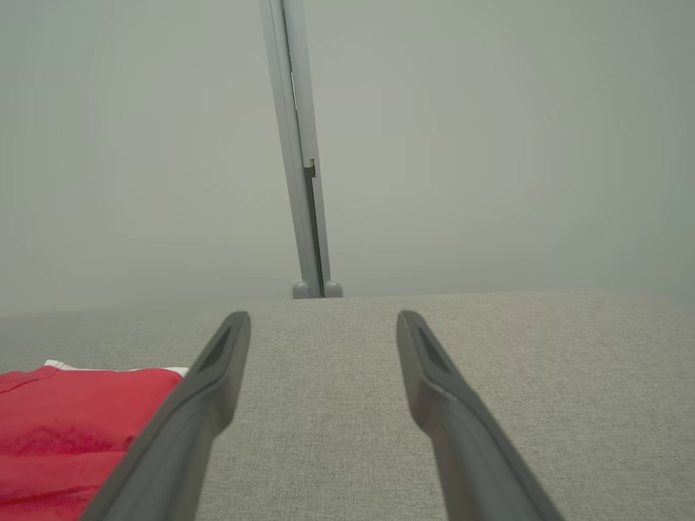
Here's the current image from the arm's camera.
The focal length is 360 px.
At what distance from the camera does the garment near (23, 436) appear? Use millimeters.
210 mm
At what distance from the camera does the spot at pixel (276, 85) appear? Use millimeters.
668 mm
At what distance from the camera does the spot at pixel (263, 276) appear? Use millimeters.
826 mm
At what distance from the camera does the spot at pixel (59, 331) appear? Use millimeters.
451 mm
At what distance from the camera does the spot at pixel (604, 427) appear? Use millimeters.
263 mm
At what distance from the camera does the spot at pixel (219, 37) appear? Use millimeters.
639 mm
